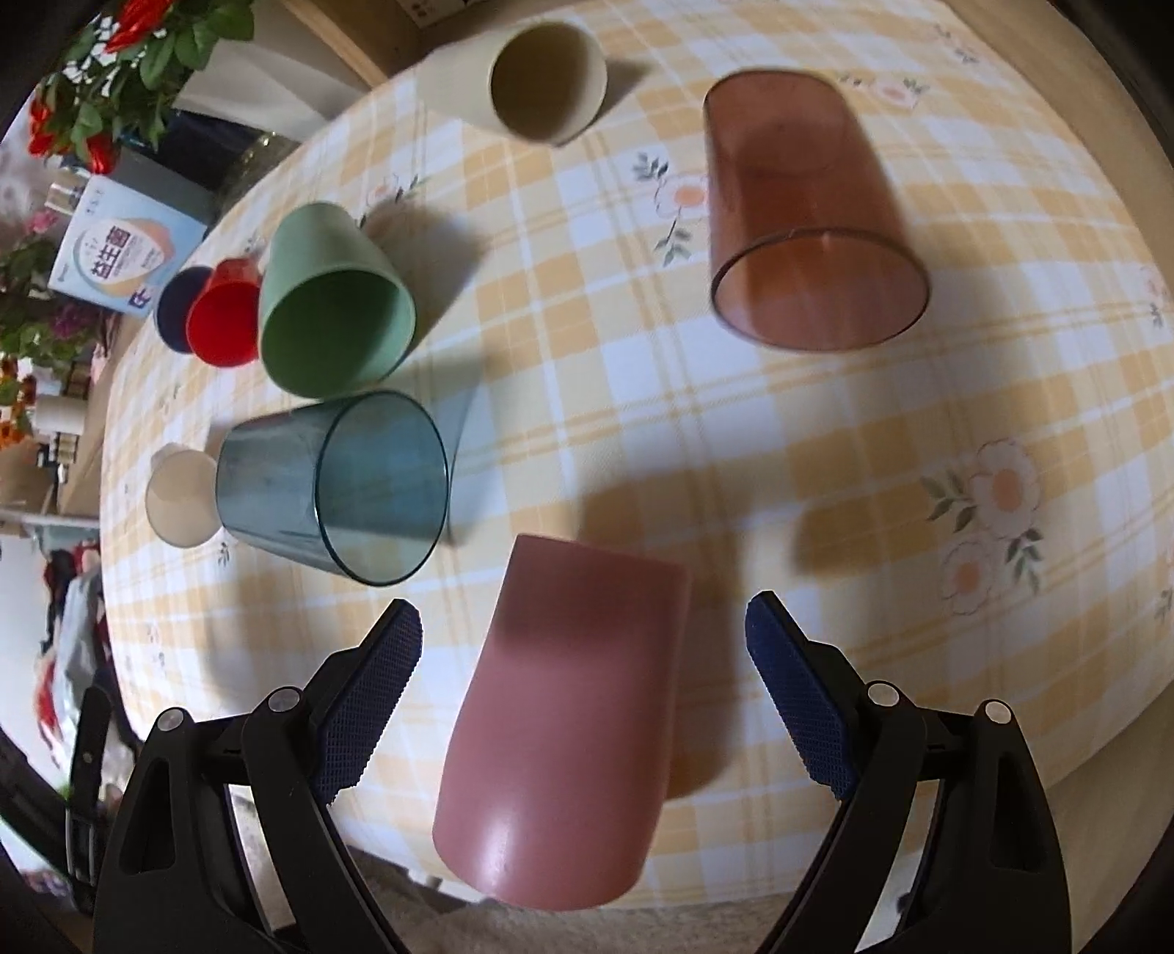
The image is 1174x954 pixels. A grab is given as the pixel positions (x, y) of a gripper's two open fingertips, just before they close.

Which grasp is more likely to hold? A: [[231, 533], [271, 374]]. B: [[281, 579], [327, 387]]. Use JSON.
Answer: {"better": "B", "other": "misses"}

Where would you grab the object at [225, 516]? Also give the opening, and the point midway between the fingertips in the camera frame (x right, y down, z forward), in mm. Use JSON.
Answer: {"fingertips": [[307, 582], [324, 393]], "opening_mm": 78, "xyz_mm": [-108, 0, 161]}

